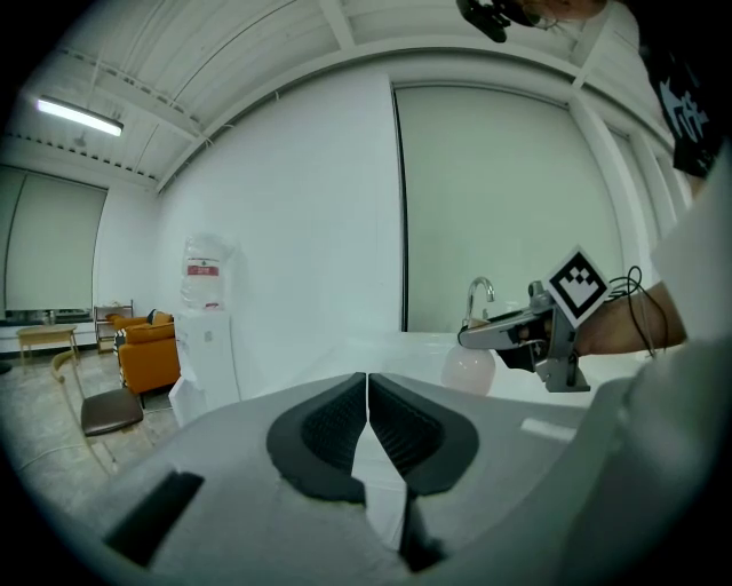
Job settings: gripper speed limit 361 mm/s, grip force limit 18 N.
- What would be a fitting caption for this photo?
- A fisheye view past a gripper's dark jaws shows a person using another gripper in a white room.
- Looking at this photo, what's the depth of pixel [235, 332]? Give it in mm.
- 944 mm
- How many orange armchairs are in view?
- There is one orange armchair.
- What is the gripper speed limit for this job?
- 361 mm/s
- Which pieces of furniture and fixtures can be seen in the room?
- There is an orange armchair, a chair with a dark seat, a wooden table, a shelf, a water dispenser and a faucet.
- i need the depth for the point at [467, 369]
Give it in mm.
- 206 mm
